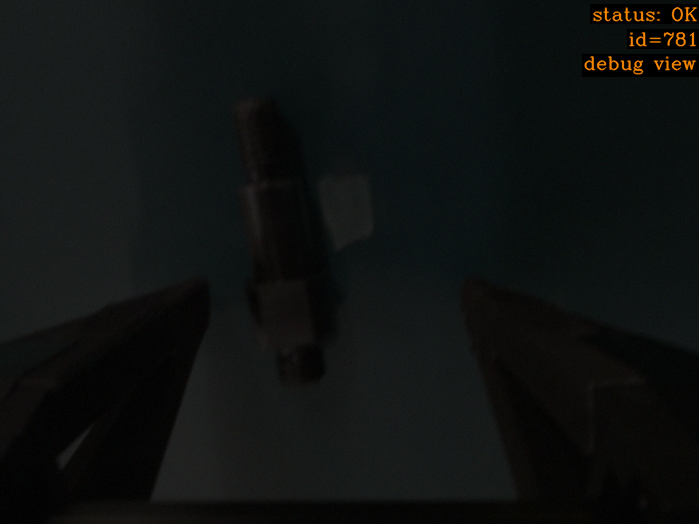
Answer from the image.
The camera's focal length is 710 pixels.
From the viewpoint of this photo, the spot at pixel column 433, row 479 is 0.175 m away.
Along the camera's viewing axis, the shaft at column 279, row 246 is 0.144 m out.
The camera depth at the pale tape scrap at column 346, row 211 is 0.153 m.
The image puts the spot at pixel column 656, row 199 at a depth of 0.155 m.
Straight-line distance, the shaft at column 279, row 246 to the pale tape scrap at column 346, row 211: 0.018 m.
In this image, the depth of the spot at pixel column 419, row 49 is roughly 0.142 m.
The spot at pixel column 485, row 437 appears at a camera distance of 0.172 m.
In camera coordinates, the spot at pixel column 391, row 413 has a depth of 0.167 m.
